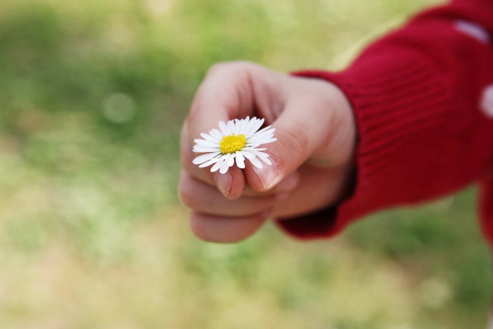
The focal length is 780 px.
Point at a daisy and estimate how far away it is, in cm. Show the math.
Location: (234, 145)
Opposite edges: (194, 159), (273, 134)
Apparent span = √((273 - 194)² + (159 - 134)²) = 83 px
True span ≈ 2.4 cm
Distance = focal length · true span / apparent span = 780 · 2.4 / 83 = 22.6 cm
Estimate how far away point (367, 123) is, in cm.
27.8
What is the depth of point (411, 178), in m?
0.307
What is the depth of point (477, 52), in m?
0.314
